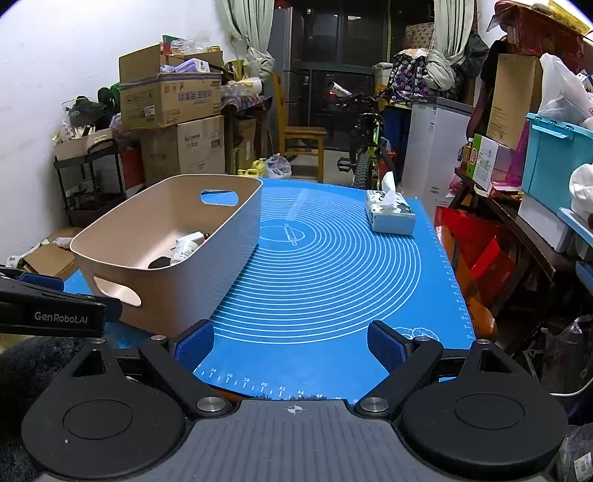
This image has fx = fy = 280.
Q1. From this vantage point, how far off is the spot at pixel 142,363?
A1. 3.1 inches

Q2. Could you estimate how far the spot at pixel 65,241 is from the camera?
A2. 36.8 inches

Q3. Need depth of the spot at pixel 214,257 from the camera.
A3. 12.5 inches

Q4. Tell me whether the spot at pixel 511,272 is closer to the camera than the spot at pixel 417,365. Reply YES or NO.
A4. NO

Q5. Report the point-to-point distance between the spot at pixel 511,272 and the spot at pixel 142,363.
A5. 41.5 inches

